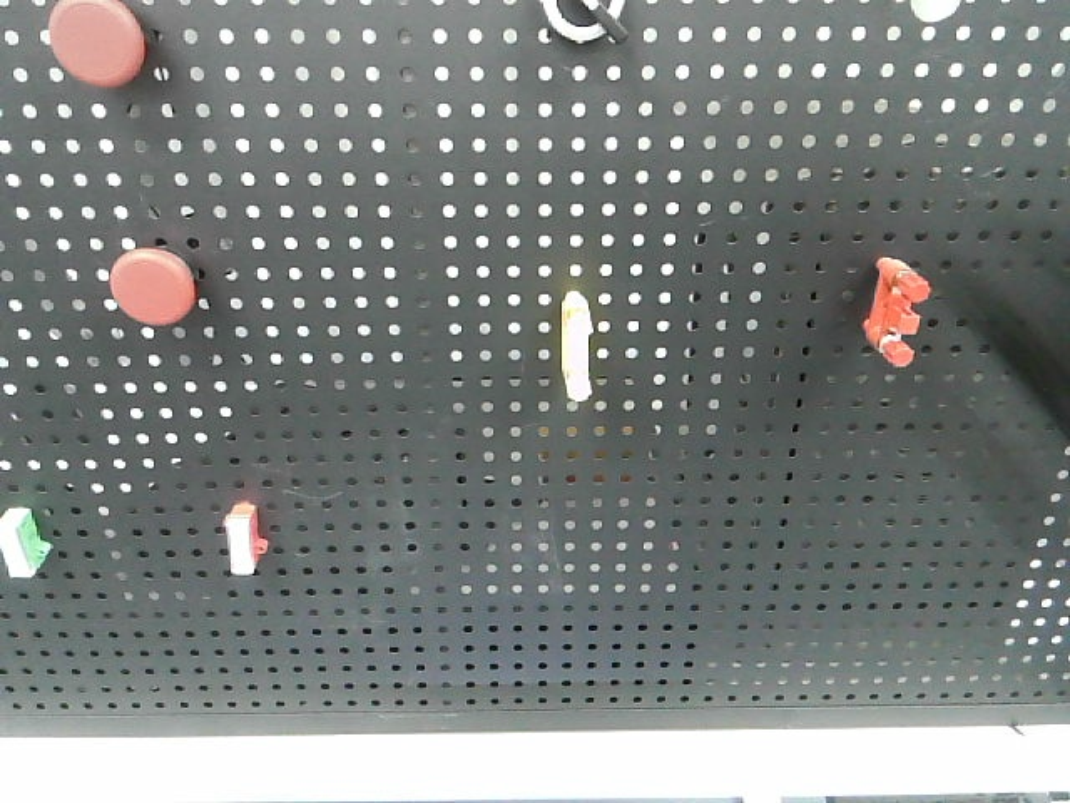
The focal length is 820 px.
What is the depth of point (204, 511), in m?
0.48
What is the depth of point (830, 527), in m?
0.49
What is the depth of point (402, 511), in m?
0.48
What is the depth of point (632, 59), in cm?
37.9
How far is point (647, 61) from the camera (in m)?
0.38
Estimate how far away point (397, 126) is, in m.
0.39
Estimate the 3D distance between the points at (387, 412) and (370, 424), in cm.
1.2
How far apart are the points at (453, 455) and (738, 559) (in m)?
0.18
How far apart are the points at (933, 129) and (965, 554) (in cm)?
26.0
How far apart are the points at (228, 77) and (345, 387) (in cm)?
16.1
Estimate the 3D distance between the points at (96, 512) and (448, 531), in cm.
20.4
